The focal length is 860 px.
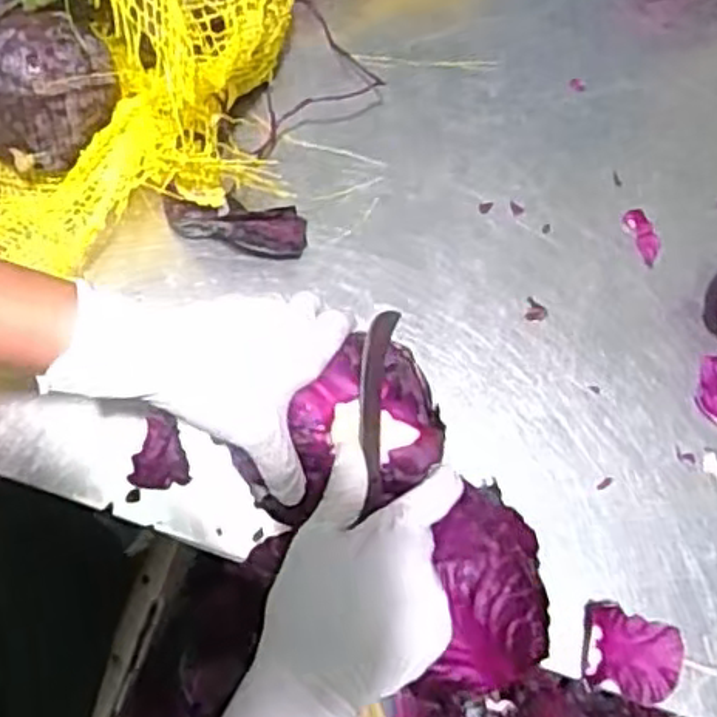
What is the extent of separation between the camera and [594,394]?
57.8 centimetres

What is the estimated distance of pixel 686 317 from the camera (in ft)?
1.960

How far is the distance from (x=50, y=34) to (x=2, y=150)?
81 mm

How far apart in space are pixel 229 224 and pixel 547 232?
0.220 metres

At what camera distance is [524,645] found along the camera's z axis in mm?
510

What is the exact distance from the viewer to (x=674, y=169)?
0.626 metres

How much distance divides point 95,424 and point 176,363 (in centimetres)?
16.6

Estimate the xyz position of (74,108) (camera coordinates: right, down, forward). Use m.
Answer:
(-0.182, -0.160, 0.517)

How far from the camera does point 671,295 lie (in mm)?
602

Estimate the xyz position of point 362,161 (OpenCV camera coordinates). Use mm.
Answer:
(0, -143, 605)

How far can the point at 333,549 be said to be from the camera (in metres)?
0.420

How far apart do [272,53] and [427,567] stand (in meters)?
0.348

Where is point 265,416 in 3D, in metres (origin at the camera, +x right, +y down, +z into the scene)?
(-0.048, 0.026, 0.424)

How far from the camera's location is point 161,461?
1.733 ft

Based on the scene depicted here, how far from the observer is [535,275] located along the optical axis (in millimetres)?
596

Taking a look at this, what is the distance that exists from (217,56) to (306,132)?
0.402 feet

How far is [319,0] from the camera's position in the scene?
641 mm
